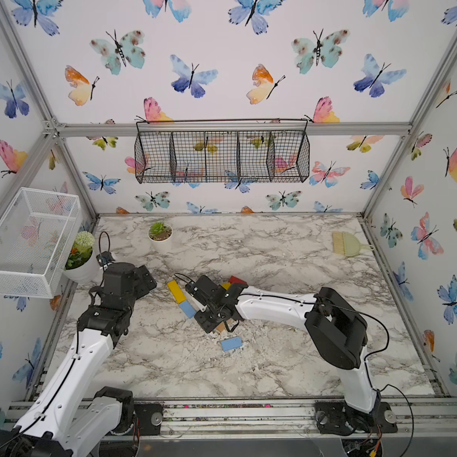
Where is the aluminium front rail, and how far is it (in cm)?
(455, 417), 76.8 cm
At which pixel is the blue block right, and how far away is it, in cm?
(234, 342), 88.0 cm
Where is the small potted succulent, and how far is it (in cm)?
(160, 234), 105.6 cm
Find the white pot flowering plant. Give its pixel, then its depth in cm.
(82, 263), 95.9 cm
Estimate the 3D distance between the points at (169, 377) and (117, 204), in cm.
75.7
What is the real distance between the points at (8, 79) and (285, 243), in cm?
101.8
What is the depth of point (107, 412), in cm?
59.6
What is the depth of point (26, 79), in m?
0.815
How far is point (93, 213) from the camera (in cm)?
123.9
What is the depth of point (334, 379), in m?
0.824
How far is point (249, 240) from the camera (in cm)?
115.2
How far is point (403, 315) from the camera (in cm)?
96.8
